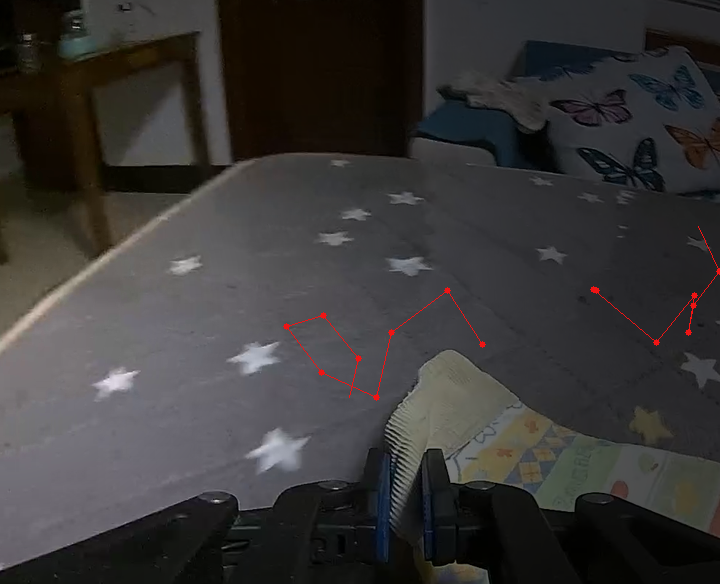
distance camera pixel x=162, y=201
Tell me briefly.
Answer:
Close to 7.8 feet.
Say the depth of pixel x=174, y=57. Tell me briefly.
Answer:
About 6.4 feet.
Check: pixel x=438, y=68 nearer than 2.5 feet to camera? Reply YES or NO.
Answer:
NO
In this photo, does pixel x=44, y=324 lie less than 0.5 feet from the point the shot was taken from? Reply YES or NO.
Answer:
NO
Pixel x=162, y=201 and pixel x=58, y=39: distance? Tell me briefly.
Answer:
About 3.2 feet, straight-line.
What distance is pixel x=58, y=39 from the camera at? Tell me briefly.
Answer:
Looks like 6.8 feet.
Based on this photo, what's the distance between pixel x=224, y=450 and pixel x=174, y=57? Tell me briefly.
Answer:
They're about 6.9 feet apart.
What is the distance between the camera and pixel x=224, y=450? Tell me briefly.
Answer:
Pixel x=224, y=450 sits about 0.7 feet away.
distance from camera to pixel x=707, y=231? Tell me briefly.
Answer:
Roughly 1.3 feet from the viewpoint.
